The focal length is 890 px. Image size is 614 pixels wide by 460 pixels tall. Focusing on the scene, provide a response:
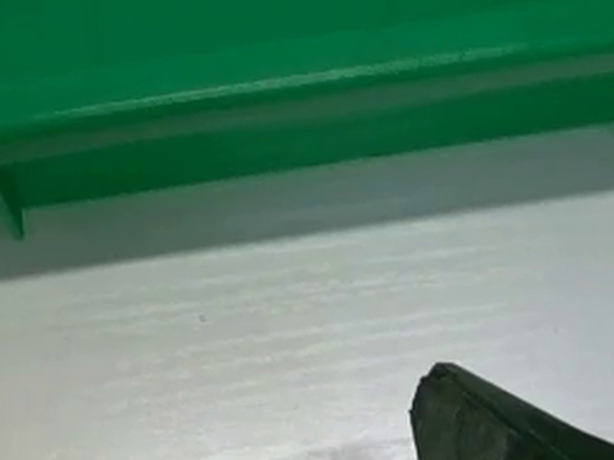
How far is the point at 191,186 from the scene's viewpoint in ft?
0.69

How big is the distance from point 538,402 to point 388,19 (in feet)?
0.33

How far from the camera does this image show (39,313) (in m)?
0.19

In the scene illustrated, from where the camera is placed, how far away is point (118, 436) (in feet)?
0.60

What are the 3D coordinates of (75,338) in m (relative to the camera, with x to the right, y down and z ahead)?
(-0.051, 0.024, 0.191)

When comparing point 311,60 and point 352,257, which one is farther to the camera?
point 352,257

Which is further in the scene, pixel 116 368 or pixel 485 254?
pixel 485 254

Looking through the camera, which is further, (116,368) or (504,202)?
(504,202)

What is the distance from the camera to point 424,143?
21.7 cm

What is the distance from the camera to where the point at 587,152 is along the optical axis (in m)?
0.22

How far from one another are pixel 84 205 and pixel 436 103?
8.2 cm

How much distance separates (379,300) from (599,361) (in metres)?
0.05

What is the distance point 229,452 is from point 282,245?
4.9cm

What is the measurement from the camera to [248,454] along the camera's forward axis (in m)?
0.18

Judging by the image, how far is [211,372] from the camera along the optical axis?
191mm

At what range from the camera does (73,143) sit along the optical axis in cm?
16.3

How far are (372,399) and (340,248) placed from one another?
35 mm

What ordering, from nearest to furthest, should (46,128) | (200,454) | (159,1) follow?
1. (46,128)
2. (200,454)
3. (159,1)

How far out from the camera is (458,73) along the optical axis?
0.555 feet

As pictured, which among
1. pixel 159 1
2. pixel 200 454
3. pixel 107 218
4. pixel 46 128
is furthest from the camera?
pixel 159 1

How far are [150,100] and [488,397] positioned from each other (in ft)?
0.25

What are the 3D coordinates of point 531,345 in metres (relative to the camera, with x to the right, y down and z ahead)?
(0.048, 0.025, 0.202)

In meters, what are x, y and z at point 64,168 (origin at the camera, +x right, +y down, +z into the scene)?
(-0.052, -0.013, 0.187)
